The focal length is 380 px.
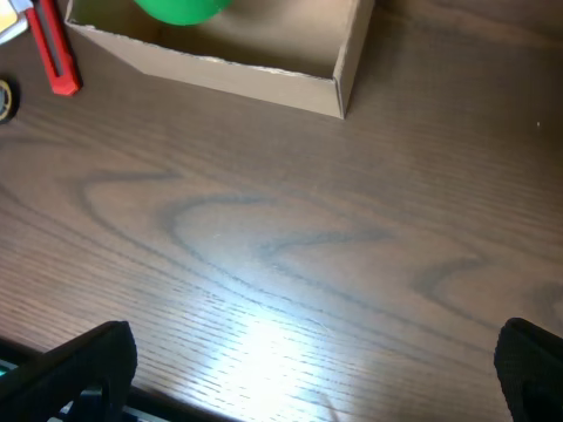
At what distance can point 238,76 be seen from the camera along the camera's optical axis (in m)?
0.273

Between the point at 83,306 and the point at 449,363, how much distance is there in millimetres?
333

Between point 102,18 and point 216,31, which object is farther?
point 216,31

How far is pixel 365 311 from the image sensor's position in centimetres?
32.0

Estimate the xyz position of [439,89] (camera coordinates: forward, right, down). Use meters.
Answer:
(0.309, 0.133, -0.102)

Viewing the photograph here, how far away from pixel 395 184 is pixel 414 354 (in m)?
0.144

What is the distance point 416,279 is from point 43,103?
1.248 feet

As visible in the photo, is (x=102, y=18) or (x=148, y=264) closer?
(x=102, y=18)

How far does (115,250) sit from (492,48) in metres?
0.375

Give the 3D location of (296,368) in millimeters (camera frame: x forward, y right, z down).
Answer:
(331, 13, 137)

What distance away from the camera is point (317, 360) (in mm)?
328

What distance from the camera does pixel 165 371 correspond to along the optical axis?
1.161 feet

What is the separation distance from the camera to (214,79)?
0.308 meters

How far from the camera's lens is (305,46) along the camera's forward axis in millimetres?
330

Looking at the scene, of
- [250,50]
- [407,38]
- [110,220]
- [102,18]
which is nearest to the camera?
[102,18]

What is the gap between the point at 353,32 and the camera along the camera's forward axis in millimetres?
244

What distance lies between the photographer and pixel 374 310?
0.319 meters
